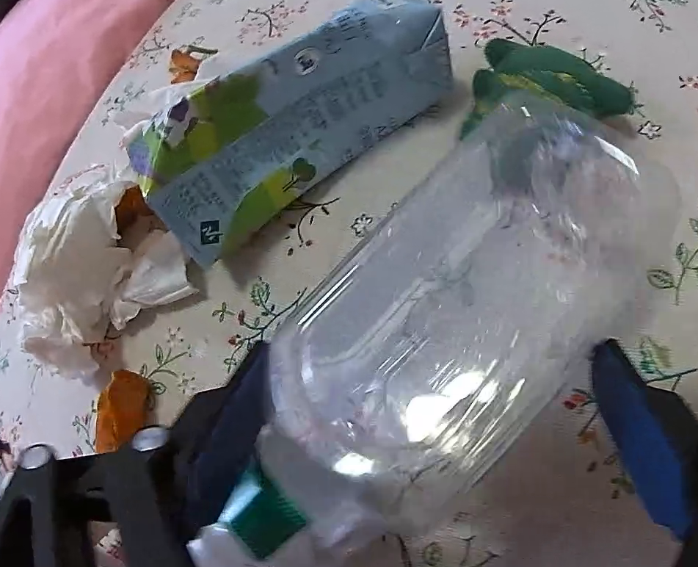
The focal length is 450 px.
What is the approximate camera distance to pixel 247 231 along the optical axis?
0.558ft

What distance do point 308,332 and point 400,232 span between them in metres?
0.036

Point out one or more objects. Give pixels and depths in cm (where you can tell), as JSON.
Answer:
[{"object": "small green bag", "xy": [553, 72], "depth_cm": 13.6}, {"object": "clear plastic bottle", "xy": [458, 307]}, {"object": "blue-green carton", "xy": [296, 116], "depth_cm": 15.4}]

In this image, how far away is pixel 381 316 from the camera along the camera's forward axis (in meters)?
0.113

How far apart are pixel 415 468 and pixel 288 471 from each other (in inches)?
1.29

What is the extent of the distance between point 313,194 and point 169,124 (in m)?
0.070

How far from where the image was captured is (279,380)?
0.383 feet

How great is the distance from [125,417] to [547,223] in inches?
6.50

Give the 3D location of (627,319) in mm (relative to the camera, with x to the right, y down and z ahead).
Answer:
(86, 13, 123)

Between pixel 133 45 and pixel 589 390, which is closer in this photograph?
pixel 589 390

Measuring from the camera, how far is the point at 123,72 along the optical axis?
29.1cm

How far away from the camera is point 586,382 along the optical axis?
4.80 inches

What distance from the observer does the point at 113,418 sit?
155 millimetres

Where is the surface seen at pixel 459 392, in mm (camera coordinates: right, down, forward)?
(25, 26, 102)

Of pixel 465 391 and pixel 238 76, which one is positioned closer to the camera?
pixel 465 391

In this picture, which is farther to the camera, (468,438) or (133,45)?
(133,45)

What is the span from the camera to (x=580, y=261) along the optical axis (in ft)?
0.321

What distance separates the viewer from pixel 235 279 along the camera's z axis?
182 mm
